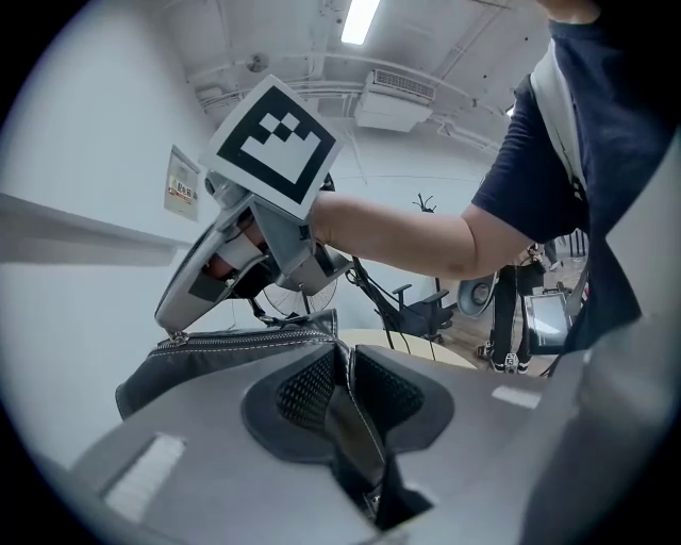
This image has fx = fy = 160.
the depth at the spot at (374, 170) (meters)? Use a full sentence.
The camera is separated from the spot at (374, 170) by 1.967 m.
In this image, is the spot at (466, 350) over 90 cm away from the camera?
Yes
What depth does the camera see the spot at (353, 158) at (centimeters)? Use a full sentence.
The distance from the camera to the spot at (353, 158) is 190.4 cm.
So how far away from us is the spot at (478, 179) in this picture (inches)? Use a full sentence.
Seen from the camera, the spot at (478, 179) lies at a depth of 96.3 in.
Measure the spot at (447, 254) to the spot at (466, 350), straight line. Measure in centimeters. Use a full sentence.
The straight-line distance between the spot at (447, 254) and the spot at (466, 350) is 221.6 cm.
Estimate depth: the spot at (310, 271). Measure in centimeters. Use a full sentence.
Seen from the camera, the spot at (310, 271) lies at a depth of 15.4 cm.
